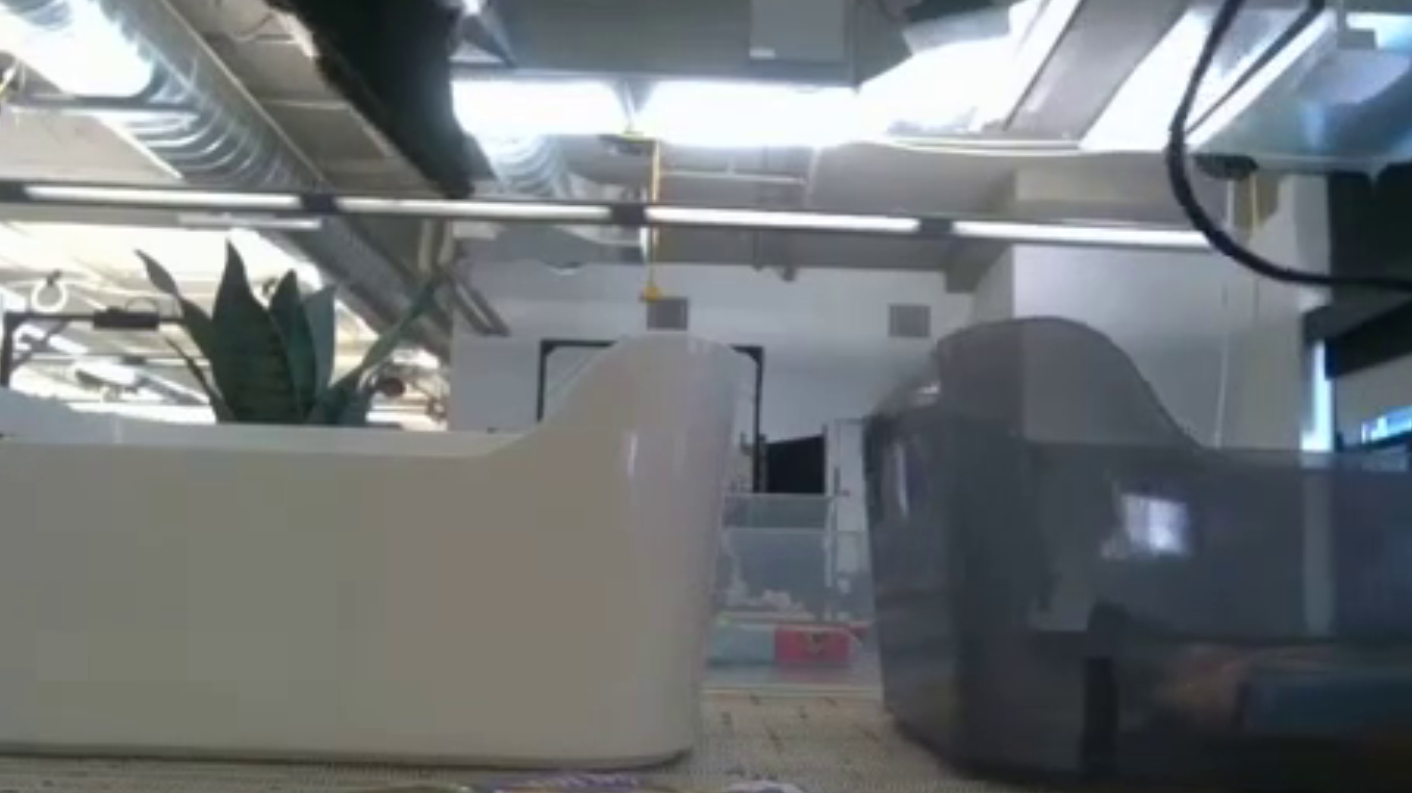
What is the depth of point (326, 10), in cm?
32.2
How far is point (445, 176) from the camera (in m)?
0.39
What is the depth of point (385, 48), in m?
0.33
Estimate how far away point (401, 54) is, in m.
0.33
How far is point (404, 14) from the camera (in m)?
0.33
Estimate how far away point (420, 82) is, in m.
0.34
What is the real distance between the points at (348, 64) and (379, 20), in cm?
1.8
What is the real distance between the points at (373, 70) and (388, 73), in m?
0.005
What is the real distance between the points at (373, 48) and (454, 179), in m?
0.06
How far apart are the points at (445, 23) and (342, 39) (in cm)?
7.6
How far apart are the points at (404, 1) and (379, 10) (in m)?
0.009
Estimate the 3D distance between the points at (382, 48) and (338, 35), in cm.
1.3
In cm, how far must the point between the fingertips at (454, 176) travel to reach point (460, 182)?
2.0
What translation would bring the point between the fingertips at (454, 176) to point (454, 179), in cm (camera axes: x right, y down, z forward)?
-0.5, -0.5, 1.9
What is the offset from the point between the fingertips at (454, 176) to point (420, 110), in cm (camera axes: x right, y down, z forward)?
-0.3, -1.2, -3.0
